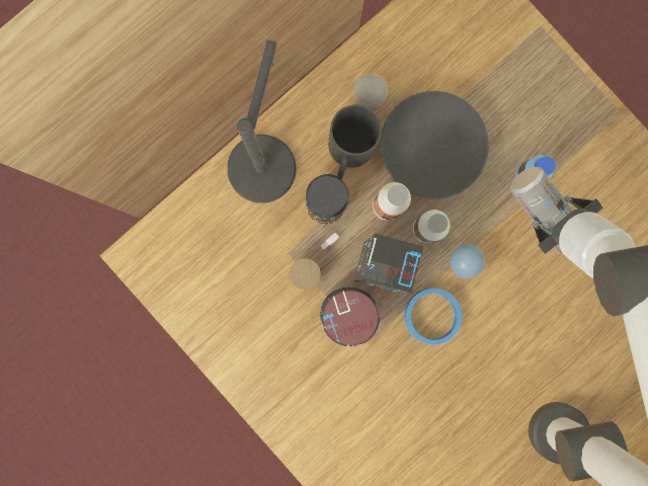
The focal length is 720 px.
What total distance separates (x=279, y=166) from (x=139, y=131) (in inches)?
17.26

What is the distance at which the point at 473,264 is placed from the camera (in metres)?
1.141

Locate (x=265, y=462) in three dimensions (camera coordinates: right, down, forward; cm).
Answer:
(-16.6, 62.4, 204.1)

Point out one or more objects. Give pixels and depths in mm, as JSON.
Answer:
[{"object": "cylinder", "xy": [305, 273], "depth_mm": 1143}, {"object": "bottle", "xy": [392, 200], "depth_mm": 1054}, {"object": "box", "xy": [389, 263], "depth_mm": 1001}]

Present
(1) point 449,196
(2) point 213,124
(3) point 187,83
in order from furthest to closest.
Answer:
1. (2) point 213,124
2. (3) point 187,83
3. (1) point 449,196

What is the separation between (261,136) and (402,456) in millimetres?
577

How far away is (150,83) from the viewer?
1.320 metres

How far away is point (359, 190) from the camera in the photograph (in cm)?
120.1

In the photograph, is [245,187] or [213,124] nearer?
[245,187]

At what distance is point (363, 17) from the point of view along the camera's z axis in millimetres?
2124

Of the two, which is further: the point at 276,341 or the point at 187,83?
the point at 187,83

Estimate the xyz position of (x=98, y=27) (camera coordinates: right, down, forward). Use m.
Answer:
(-0.320, -0.305, 1.019)

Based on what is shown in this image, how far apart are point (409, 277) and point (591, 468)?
1.162ft

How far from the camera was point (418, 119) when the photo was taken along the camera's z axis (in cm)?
120.5

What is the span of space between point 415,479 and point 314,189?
1.660 ft

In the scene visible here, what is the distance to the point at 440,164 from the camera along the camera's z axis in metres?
1.203

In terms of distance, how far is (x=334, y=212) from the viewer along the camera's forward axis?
42.34 inches

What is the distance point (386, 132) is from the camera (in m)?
1.180
